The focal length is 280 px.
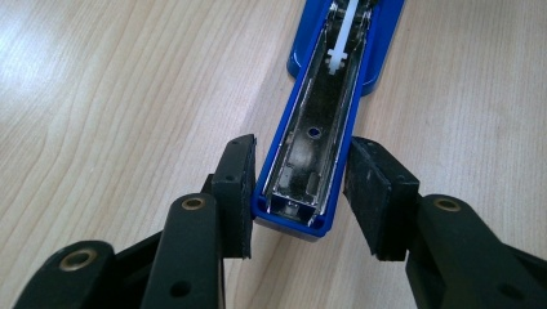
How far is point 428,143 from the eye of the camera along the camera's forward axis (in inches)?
5.64

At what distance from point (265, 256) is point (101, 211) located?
0.277 ft

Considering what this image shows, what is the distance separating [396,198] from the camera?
0.235 ft

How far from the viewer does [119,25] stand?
17.1 centimetres

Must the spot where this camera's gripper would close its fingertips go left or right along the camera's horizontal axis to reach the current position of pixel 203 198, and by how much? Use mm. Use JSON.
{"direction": "left", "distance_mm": 28}

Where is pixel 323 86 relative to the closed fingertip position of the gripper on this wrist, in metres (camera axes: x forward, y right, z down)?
(-0.008, 0.008, -0.027)

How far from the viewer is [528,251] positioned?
127mm

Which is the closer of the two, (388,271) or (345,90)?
(345,90)

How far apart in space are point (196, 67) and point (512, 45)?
0.181 meters

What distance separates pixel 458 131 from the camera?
14.5 centimetres

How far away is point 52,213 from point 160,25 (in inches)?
4.75

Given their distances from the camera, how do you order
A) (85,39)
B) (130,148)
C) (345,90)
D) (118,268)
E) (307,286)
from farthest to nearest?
(85,39) → (130,148) → (307,286) → (345,90) → (118,268)

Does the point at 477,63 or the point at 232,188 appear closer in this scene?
the point at 232,188

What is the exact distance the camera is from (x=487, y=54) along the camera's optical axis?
6.20 inches

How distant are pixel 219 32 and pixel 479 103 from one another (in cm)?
15.1

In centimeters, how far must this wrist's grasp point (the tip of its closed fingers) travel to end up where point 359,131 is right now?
5.1

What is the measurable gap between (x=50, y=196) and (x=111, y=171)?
3.2cm

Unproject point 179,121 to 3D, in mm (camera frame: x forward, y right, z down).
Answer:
(151, -51, -18)

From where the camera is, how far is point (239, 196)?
7.5 centimetres

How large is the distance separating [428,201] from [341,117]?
41mm

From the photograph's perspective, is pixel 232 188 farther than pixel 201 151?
No

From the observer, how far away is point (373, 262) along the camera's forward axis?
0.421 feet

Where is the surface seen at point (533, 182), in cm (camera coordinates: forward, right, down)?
(13.6, 12.7, 1.3)

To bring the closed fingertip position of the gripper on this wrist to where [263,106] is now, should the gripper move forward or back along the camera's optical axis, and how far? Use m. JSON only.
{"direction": "forward", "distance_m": 0.041}

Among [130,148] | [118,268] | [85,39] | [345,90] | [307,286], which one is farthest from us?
[85,39]

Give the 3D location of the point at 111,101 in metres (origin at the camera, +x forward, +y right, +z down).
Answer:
(0.156, -0.091, -0.030)

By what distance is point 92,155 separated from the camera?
0.483 feet
